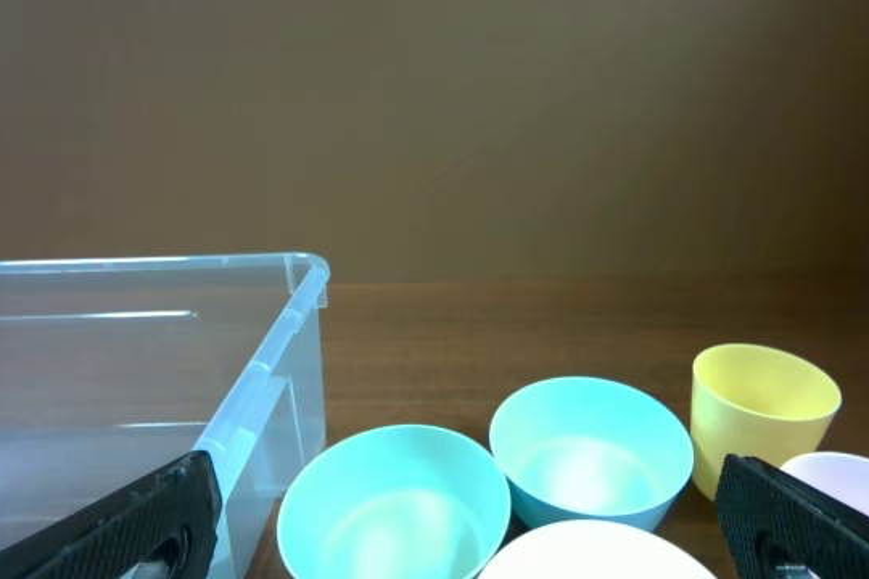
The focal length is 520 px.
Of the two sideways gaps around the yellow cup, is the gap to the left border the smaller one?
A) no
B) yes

A

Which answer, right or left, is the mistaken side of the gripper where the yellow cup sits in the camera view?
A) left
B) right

A

